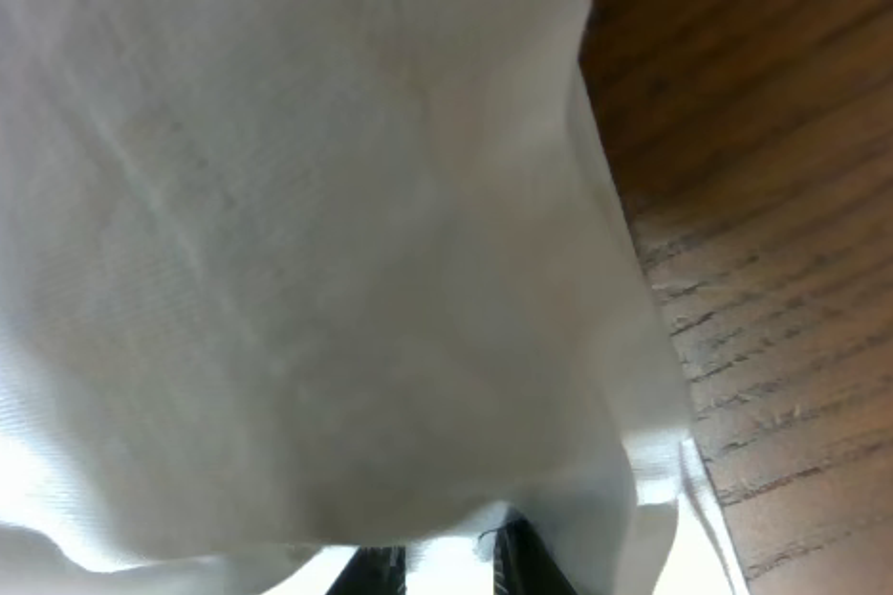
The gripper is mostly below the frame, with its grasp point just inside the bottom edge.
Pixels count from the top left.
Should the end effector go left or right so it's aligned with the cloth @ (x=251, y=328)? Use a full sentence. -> With respect to the fingers, the cloth @ (x=251, y=328) is located on the left.
